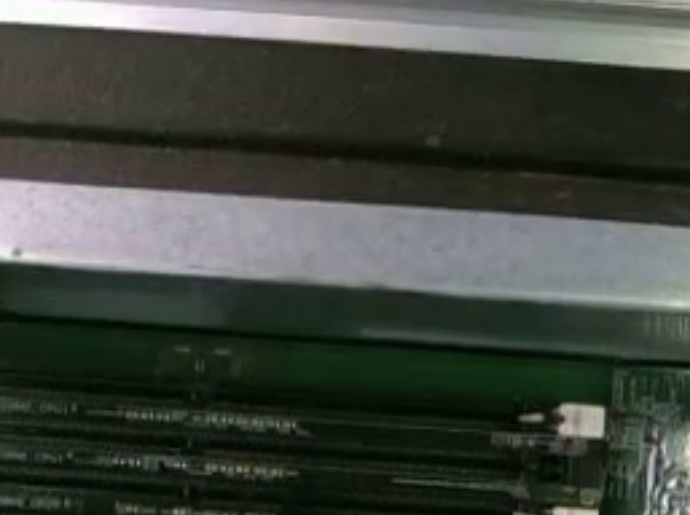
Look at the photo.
The range offset of the point at (x=95, y=350) beyond the point at (x=186, y=95) is 145 millimeters.
Comparing the point at (x=401, y=264) and the point at (x=116, y=494), the more distant object is the point at (x=116, y=494).
The point at (x=124, y=63) has a depth from the camera of 82 millimeters.
In this image, the depth of the point at (x=87, y=387) is roughly 225 millimeters.
From the lens, the point at (x=277, y=274) is about 81 millimeters away.
